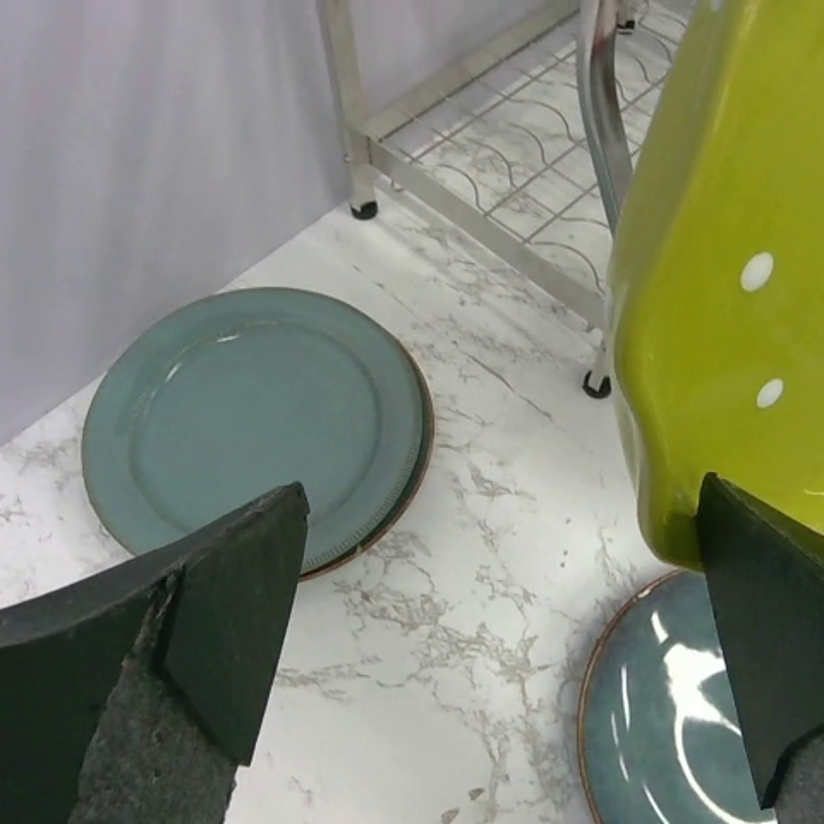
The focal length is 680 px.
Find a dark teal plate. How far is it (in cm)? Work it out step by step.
Pixel: (258, 390)
Edges: (91, 407), (422, 444)
Span in the image = √((422 - 91)² + (444 - 407)²) = 333 px
True span ≈ 22.3 cm
Depth = focal length · true span / span in the image = 680 · 22.3 / 333 = 45.5 cm
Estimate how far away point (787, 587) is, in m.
0.10
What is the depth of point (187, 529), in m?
0.42
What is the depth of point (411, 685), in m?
0.42
